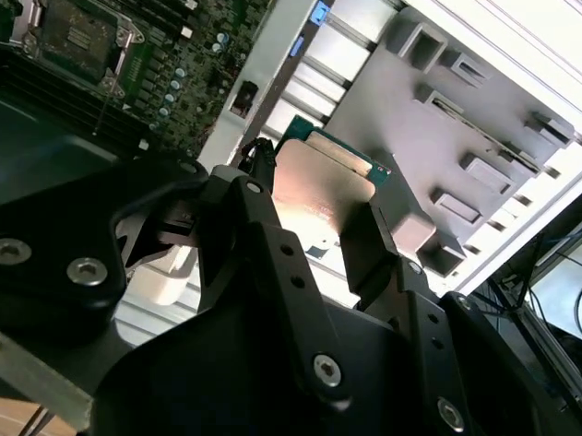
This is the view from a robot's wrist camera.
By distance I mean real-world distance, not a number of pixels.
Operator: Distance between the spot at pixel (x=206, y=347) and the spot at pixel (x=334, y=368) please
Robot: Approximately 2.4cm
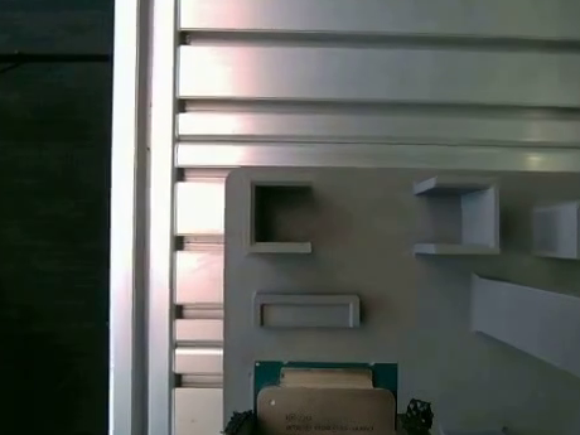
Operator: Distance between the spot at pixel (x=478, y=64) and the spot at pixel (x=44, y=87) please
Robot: Approximately 109.5cm
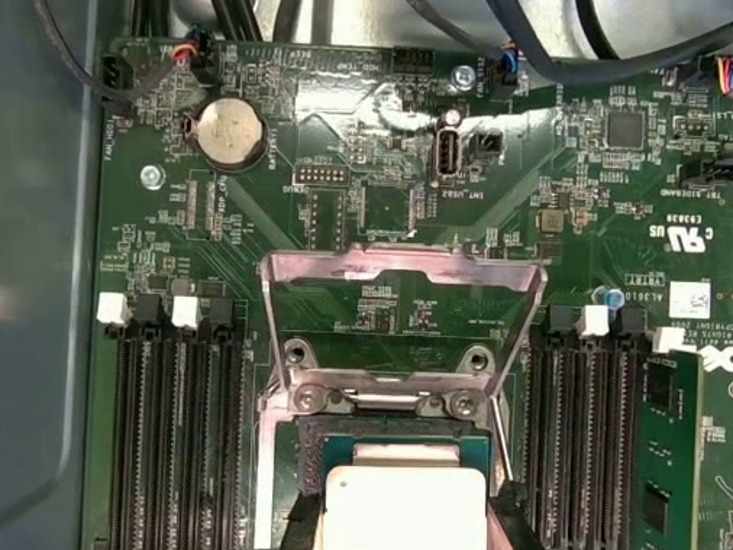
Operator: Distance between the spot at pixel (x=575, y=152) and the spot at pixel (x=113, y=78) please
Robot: Approximately 14.3cm
